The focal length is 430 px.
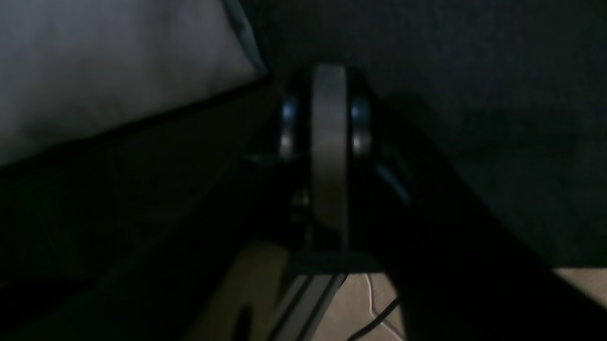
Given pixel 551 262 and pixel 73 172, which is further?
pixel 73 172

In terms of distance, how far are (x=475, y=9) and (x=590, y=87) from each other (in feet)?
0.165

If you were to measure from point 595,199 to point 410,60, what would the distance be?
91mm

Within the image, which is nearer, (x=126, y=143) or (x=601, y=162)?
(x=601, y=162)

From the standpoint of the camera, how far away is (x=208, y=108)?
8.32 inches

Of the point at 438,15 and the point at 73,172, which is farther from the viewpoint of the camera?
the point at 73,172

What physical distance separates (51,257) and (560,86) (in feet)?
1.037

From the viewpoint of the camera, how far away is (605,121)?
149mm

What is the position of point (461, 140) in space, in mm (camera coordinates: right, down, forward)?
(65, -13, 171)

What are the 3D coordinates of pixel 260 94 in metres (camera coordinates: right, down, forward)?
(-0.019, -0.035, 0.198)

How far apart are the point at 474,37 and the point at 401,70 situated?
30 mm

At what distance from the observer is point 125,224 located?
26.4 cm

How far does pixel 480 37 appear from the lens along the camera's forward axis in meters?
0.154

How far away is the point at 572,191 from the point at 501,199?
0.027m

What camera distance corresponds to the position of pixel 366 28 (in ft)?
0.551

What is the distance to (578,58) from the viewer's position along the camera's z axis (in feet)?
0.473

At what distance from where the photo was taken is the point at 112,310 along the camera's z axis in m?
0.055

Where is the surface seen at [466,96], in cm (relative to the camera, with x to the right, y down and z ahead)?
(6.5, -3.0, 16.4)

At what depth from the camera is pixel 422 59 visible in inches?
6.49

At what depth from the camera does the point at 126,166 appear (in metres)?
0.246
